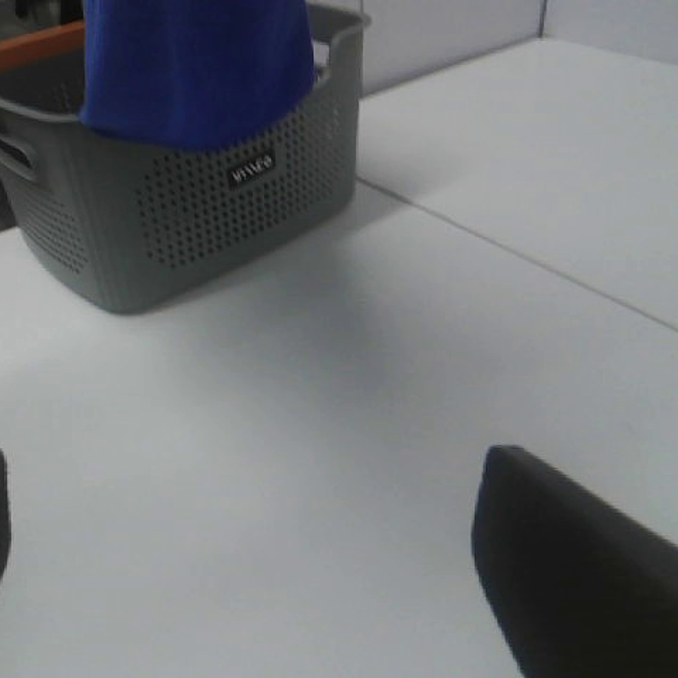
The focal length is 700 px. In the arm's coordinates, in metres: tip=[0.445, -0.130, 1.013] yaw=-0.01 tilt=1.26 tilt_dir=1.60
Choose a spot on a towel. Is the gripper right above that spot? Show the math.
Towel: pixel (192, 64)
Going straight down, the gripper lands: below the picture
Gap right in the picture ≈ -0.032 m
Gap up in the picture ≈ 0.374 m
Picture right, in the arm's axes = (cos(yaw), sin(yaw)) = (cos(-0.01), sin(-0.01)) = (1.000, -0.010)
Picture up, in the arm's axes = (-sin(yaw), cos(yaw)) = (0.010, 1.000)
Move = gap right × picture right + gap up × picture up = -0.032 × (1.000, -0.010) + 0.374 × (0.010, 1.000) = (-0.028, 0.374) m
New position = tip + move = (0.445, -0.130) + (-0.028, 0.374) = (0.417, 0.244) m
Length of the move = √((-0.028)² + 0.374²) = 0.375 m
Lined up (within 0.02 m)? 0.375 ≥ 0.02, so no
